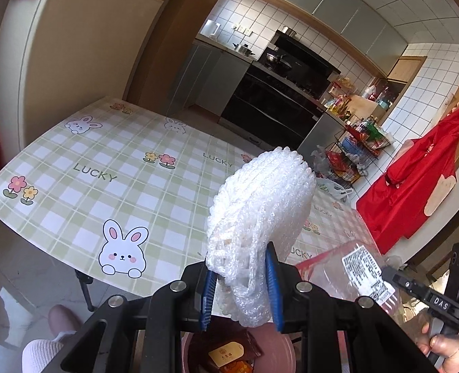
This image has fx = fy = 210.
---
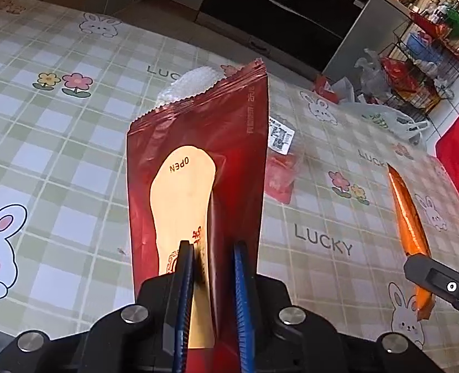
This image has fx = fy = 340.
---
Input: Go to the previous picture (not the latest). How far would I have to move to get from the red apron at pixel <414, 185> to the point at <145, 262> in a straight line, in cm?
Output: Approximately 114.2 cm.
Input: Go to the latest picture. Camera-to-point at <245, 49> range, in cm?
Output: Depth: 202.7 cm.
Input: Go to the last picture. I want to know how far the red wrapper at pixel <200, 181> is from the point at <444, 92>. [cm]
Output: Just about 174.1 cm.
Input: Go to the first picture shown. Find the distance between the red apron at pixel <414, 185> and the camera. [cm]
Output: Roughly 73.0 cm from the viewpoint.
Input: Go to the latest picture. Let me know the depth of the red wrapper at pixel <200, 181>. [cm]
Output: 12.5 cm from the camera.
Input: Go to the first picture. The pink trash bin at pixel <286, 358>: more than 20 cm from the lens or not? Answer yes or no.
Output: Yes
